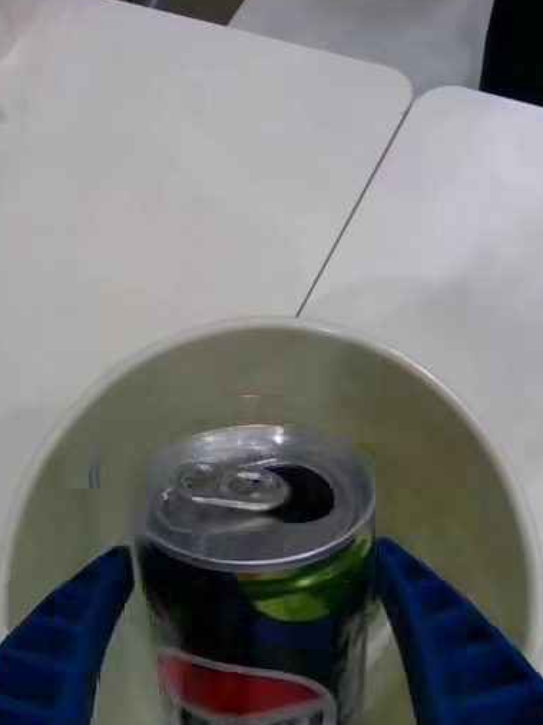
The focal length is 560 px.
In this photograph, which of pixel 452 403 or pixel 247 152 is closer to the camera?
pixel 452 403

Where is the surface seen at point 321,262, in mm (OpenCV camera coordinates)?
(46, -91, 526)

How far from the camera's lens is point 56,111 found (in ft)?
2.14

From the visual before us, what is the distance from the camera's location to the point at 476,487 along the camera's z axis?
229 millimetres

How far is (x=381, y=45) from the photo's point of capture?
4.790ft

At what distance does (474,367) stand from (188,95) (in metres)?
0.43

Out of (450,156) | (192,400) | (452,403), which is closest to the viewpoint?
(452,403)

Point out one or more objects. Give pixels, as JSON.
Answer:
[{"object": "can", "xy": [258, 613]}]

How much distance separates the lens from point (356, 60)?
0.63m

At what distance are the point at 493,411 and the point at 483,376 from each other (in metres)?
0.03

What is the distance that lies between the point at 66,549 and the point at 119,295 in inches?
12.80

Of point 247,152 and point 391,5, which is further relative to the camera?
point 391,5

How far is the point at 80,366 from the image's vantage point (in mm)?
513

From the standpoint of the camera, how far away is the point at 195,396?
28.3 centimetres

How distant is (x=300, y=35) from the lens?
1.52 meters

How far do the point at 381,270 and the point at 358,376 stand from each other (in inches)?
11.14

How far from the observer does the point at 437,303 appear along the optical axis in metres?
0.50

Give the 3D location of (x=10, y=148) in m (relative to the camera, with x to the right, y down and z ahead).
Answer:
(-0.292, -0.239, 0.637)
